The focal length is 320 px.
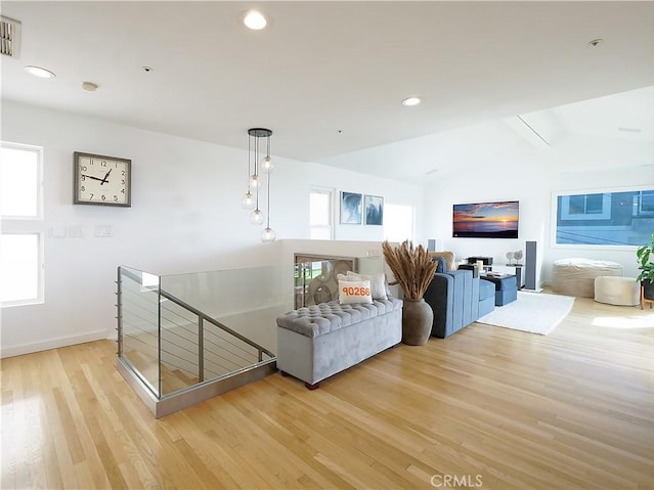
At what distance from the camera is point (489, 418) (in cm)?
221

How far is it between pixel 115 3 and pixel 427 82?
2.14 m

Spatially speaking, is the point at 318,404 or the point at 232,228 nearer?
the point at 318,404

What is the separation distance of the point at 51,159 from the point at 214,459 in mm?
3358

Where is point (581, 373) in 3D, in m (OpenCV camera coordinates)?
(2.34, 1.18, 2.92)

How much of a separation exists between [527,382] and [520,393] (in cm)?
26

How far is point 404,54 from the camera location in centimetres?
217

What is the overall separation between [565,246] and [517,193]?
159 centimetres

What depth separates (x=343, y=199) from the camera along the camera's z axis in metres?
6.78

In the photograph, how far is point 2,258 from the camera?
314 cm

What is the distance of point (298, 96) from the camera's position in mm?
2889

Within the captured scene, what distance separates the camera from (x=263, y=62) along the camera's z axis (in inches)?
90.1

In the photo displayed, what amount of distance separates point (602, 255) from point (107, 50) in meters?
8.84

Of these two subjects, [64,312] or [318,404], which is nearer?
[318,404]

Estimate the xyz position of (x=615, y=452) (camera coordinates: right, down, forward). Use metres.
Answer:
(1.71, 1.23, 1.88)

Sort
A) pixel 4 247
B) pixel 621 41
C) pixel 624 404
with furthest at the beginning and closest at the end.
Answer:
pixel 4 247
pixel 624 404
pixel 621 41

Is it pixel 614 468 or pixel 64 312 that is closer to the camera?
pixel 614 468

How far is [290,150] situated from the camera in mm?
4860

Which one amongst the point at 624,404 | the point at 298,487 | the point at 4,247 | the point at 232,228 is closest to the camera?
the point at 298,487

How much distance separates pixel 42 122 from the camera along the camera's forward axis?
10.5 ft

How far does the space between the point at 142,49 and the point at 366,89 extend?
169 centimetres

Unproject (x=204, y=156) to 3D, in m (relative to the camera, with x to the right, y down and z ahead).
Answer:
(-1.69, -1.23, 4.38)

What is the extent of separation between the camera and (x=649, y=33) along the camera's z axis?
1.92m
